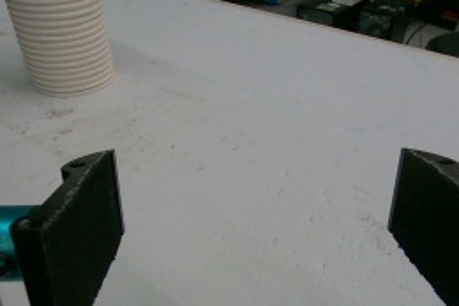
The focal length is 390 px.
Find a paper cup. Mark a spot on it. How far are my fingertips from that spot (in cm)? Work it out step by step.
Where the fingertips would meet: pixel (255, 216), depth ≈ 11.2 cm
Paper cup: pixel (55, 13), depth ≈ 28.5 cm
Ahead = object depth − fingertip depth = 28.5 − 11.2 = 17.3 cm
Right of the fingertips ≈ -13.6 cm
Down from the fingertips ≈ -14.1 cm
Distance = √(ahead² + right² + down²) = √(17.3² + (-13.6)² + (-14.1)²) = 26.1 cm
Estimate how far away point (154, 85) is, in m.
0.34
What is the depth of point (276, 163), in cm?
25.9
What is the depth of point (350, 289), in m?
0.18
